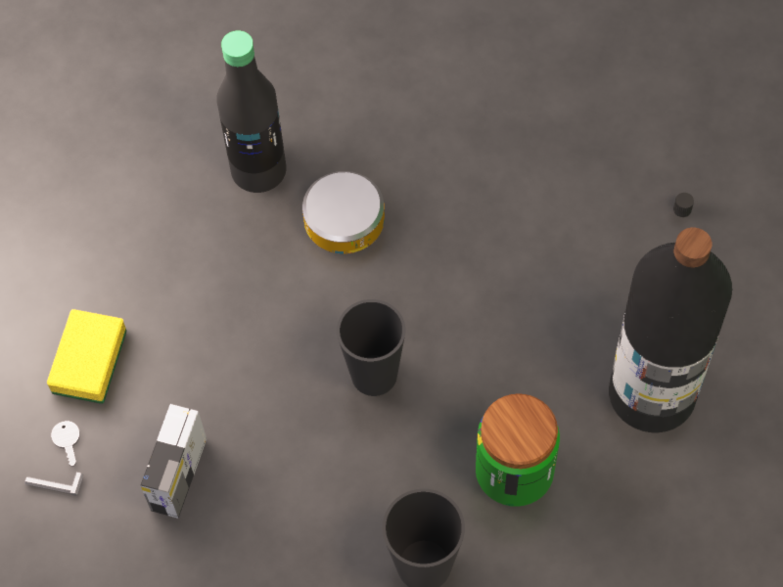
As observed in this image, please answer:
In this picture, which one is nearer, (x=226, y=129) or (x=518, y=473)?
(x=518, y=473)

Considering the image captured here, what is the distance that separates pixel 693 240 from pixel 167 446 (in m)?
0.536

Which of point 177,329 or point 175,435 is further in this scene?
point 177,329

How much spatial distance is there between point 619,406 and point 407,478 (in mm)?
220

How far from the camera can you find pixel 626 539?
5.504 ft

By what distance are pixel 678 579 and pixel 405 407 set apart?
1.036ft

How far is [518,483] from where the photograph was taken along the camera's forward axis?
5.363ft

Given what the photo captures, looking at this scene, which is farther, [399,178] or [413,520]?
[399,178]

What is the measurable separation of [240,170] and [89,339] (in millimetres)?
239

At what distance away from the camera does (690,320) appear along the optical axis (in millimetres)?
1514

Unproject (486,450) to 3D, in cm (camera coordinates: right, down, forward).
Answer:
(8.8, 14.5, 161.4)

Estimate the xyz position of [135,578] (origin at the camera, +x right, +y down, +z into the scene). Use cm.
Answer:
(-24.5, 27.3, 167.0)

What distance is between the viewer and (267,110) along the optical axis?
174.1cm

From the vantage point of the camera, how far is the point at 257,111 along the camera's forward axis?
1734 millimetres

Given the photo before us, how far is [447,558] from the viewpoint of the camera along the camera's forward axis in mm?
1561

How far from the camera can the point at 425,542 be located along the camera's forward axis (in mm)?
1676

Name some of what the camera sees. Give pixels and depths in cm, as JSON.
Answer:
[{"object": "cap", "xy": [683, 204], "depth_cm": 182.2}, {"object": "sponge", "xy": [87, 356], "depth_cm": 174.9}]

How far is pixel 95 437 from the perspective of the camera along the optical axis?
5.700ft
